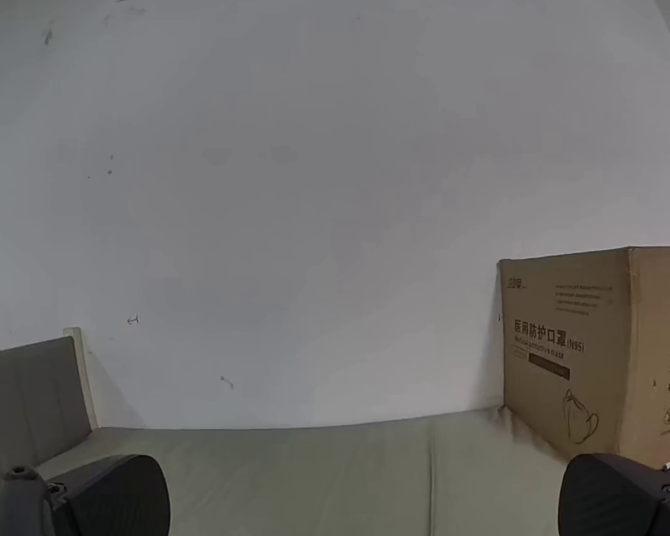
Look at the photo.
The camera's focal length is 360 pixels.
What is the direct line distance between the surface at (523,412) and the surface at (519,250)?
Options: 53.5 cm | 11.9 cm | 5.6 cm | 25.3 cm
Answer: 53.5 cm
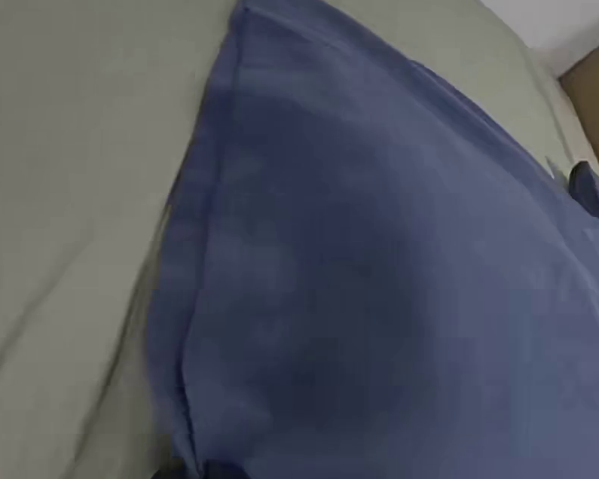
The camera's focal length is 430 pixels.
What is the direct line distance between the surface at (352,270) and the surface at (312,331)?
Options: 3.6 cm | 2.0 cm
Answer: 3.6 cm
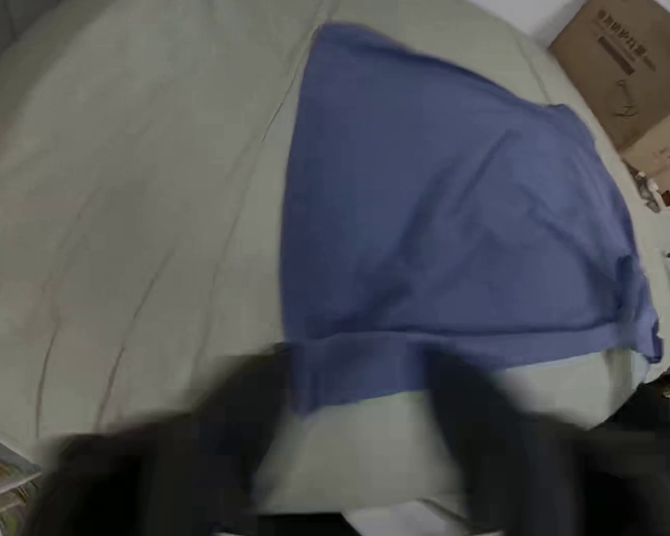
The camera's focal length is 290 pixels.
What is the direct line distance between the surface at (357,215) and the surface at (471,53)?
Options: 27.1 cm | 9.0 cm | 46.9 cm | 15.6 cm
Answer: 46.9 cm
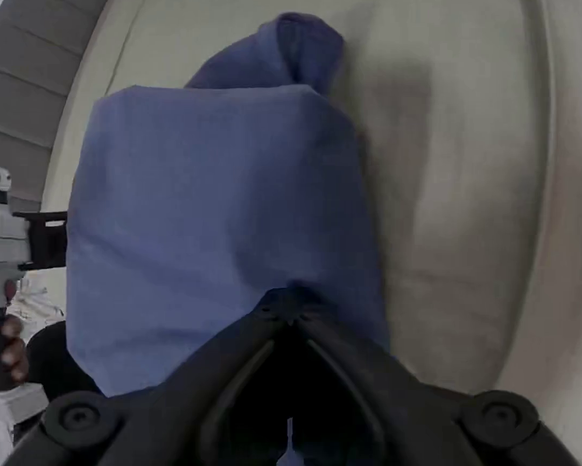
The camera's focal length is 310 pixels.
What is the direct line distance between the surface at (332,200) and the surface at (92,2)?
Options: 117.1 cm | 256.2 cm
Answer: 117.1 cm
